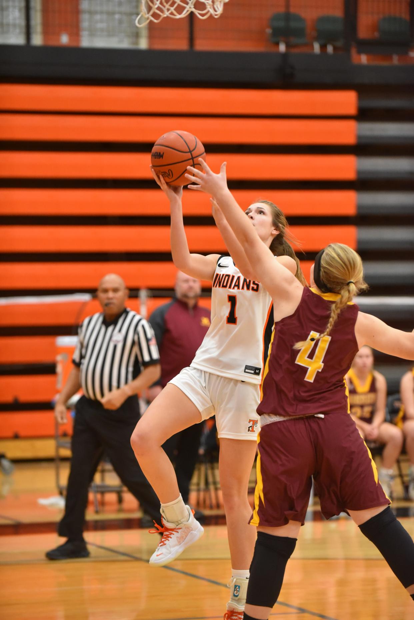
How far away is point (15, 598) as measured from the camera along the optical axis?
316 inches

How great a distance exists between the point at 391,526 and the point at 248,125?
1436cm

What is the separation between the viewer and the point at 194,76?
19.1 meters

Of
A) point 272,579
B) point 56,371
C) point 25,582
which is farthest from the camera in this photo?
point 56,371

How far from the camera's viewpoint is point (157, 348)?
11.9m

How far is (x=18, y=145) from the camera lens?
19.1 m

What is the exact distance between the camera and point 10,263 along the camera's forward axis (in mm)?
18891

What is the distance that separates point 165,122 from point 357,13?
114 inches

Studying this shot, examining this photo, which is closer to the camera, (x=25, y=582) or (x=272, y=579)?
(x=272, y=579)

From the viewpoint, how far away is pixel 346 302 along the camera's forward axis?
5.71 m

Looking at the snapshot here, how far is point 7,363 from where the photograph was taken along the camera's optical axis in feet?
61.5

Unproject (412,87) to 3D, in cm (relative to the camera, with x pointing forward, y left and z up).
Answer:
(2019, -271, 293)

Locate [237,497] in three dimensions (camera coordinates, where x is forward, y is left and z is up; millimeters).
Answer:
(6973, -140, -854)

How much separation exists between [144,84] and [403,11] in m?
3.53

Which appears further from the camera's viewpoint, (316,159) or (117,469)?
(316,159)

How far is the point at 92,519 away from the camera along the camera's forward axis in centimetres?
1259

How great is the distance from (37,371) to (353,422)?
13.5 meters

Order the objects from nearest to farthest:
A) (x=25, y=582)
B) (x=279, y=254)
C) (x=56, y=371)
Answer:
1. (x=279, y=254)
2. (x=25, y=582)
3. (x=56, y=371)

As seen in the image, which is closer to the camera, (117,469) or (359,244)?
(117,469)

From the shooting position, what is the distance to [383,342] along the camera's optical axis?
19.1ft

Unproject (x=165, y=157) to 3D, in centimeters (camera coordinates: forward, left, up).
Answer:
(699, 19, 70)

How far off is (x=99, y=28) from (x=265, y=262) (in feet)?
44.6

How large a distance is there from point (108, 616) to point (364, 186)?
45.1ft
